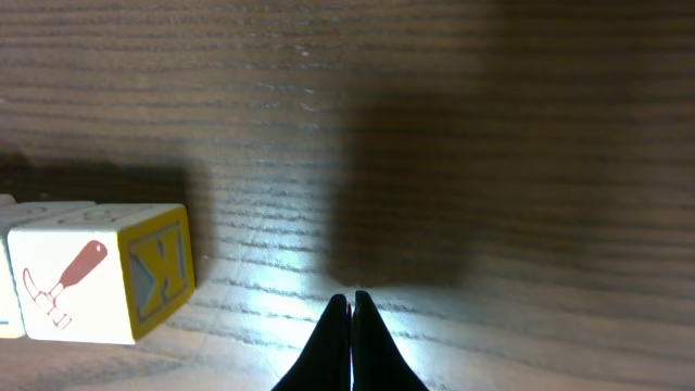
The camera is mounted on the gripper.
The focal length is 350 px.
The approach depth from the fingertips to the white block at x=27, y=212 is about 18 millimetres.
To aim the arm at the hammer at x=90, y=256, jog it 60 millimetres to the left and 23 millimetres up.
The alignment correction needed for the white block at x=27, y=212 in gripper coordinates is 92 millimetres to the left and 24 millimetres up.
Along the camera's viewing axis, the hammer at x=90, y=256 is 83 millimetres out.
